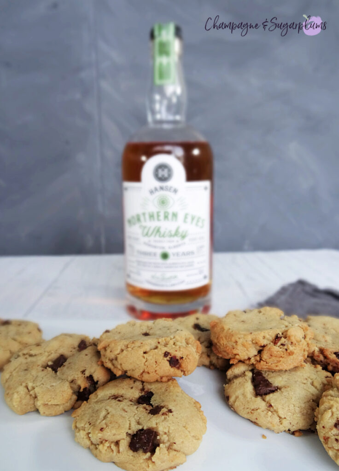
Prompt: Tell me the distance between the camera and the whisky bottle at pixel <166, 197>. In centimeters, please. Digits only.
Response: 52.6

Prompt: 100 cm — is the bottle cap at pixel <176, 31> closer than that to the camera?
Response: yes

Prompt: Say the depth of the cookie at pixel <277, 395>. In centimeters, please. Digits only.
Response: 38.0

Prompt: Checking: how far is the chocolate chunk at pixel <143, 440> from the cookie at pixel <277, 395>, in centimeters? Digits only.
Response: 8.7

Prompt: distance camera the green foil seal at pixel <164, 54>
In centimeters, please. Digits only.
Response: 51.1

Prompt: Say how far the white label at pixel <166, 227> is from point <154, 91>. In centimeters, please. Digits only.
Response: 12.3

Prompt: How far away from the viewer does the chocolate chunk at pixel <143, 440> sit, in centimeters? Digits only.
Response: 35.4

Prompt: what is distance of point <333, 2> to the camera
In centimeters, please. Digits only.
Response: 72.0

